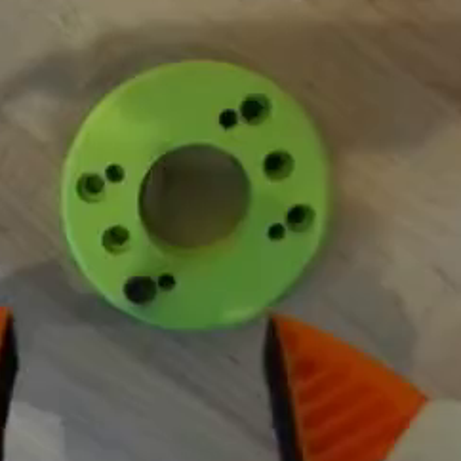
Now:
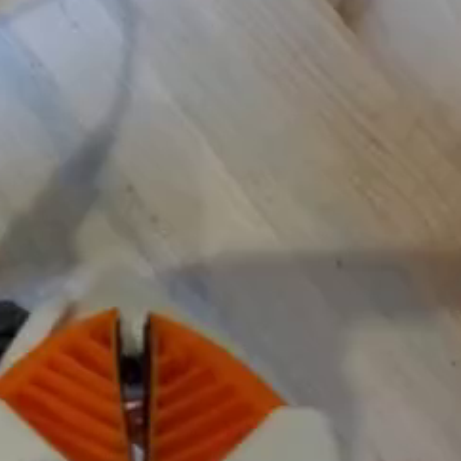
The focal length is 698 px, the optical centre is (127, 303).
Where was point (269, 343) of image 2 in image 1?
out of view
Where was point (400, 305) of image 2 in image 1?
out of view
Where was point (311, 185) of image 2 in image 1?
out of view
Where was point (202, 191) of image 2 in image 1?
out of view
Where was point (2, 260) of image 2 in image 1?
out of view
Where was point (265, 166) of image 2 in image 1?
out of view
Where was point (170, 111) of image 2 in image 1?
out of view
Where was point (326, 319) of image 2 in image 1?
out of view
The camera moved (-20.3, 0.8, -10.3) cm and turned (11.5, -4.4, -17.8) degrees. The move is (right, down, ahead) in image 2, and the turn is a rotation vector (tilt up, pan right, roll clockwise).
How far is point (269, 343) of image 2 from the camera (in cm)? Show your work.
Same point in image 1: out of view, so can't triangulate
Depth by eye: about 37.0 cm
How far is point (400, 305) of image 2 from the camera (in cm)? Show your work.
Same point in image 1: out of view, so can't triangulate
Depth by eye: about 35.9 cm
